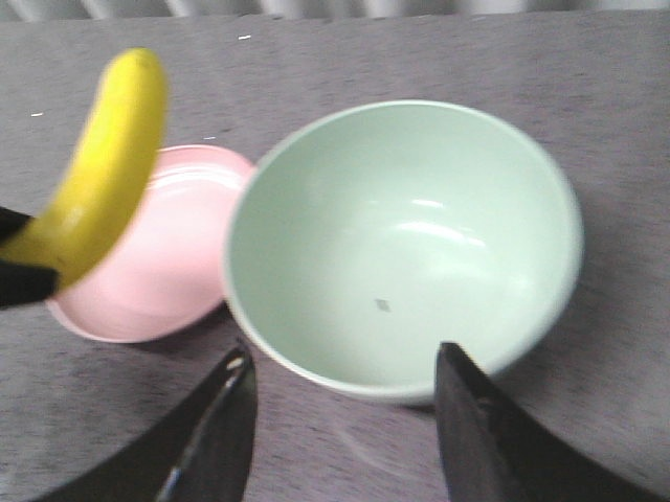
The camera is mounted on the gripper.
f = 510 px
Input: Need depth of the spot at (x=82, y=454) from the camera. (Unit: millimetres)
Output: 350 mm
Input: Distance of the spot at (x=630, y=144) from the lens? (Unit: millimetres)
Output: 393 mm
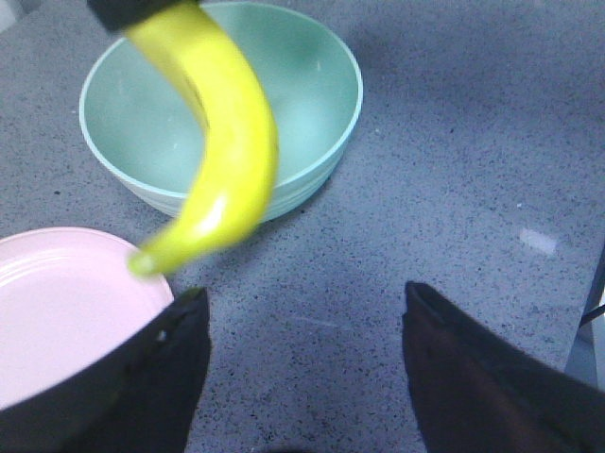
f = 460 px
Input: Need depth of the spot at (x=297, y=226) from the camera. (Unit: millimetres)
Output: 376 mm
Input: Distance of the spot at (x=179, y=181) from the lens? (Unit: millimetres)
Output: 374 mm
